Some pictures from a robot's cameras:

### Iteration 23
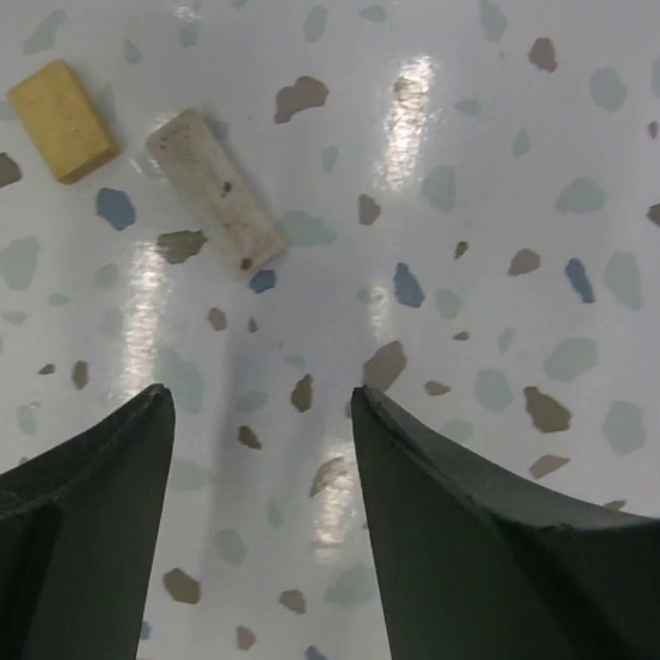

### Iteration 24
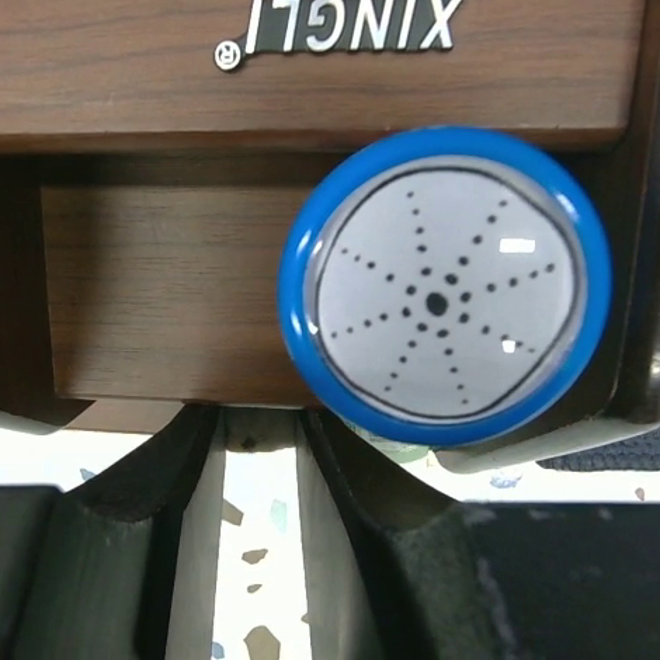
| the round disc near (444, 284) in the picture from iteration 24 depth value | 6 centimetres |
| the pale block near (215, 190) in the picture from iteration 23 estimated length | 6 centimetres |
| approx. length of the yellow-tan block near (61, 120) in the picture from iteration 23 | 3 centimetres |
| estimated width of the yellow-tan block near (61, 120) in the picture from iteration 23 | 2 centimetres |
